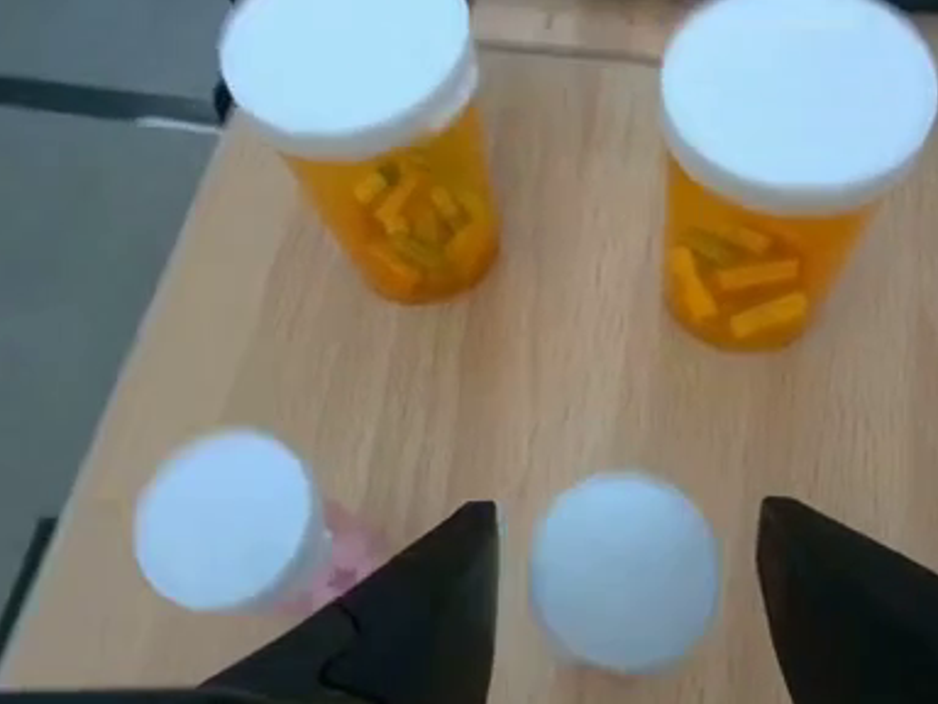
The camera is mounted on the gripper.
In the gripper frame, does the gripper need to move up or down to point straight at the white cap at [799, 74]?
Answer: up
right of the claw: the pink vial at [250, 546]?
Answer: no
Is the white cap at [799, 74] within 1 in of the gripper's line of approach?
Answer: no
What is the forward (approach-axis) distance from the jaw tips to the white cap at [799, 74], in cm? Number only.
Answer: 4
